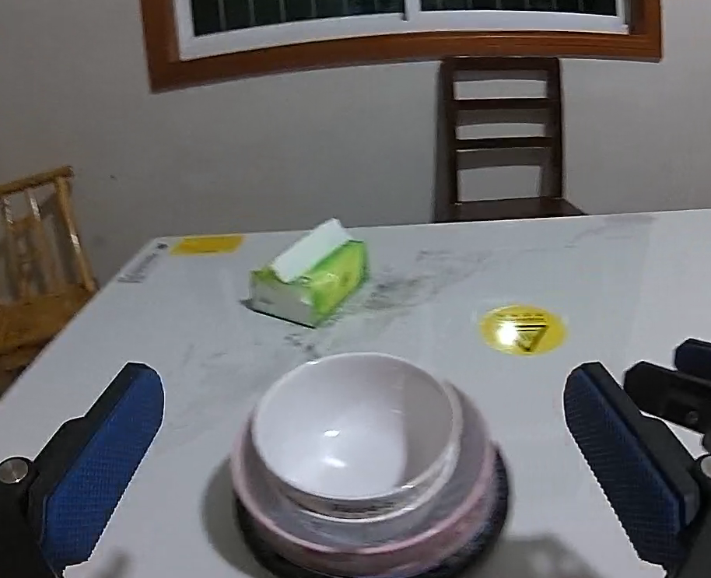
What depth does the camera see the spot at pixel (703, 345) at? Round it.
16 centimetres

Which of the spot at pixel (589, 371) and the spot at pixel (9, 412) is the camera farther from?
The spot at pixel (9, 412)

Can you estimate how far the spot at pixel (9, 412) is from the spot at pixel (195, 515)? Round it.
29 centimetres

What depth would a depth sensor at the camera report for the spot at pixel (195, 515)? Round it.
34 centimetres

Which has the lower depth value, the spot at pixel (532, 344) or the spot at pixel (525, 507)?
The spot at pixel (525, 507)

how far between the spot at pixel (589, 371) and the spot at pixel (525, 507)
Round it.
27 centimetres

In this picture, how far from the camera is the spot at pixel (393, 215)? Round it.
138 centimetres

